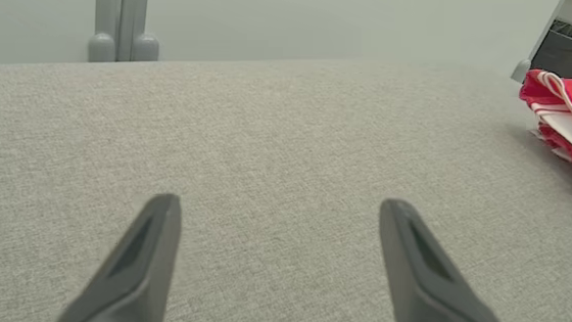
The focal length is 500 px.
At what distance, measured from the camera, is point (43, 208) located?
24.4 cm

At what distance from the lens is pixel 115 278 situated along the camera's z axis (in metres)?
0.080

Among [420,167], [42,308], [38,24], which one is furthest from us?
[38,24]

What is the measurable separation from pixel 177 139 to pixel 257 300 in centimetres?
13.5

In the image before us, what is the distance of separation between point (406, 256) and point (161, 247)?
0.044 meters

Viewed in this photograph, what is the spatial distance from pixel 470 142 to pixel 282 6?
0.538 metres

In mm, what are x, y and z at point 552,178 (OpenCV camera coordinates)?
(226, 15, 429)

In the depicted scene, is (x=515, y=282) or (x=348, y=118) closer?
(x=515, y=282)

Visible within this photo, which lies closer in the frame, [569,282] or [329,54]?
[569,282]

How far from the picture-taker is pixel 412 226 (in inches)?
3.77

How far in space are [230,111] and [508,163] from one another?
0.239 m

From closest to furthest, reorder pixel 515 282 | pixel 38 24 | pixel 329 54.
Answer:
pixel 515 282, pixel 38 24, pixel 329 54

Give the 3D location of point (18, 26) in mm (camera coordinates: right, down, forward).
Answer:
(-374, -190, 685)

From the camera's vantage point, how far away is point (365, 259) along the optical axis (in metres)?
0.276

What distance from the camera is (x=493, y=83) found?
2.037ft

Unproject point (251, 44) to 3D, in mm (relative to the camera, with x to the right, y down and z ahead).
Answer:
(-62, -209, 903)

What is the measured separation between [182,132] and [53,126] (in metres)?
0.081

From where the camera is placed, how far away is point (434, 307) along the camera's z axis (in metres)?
0.077

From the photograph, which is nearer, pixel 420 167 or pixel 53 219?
pixel 53 219

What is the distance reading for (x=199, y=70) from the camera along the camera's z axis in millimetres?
447

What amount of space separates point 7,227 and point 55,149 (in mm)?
69

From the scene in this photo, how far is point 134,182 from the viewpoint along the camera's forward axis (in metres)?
0.277

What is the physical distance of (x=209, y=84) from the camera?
0.416m
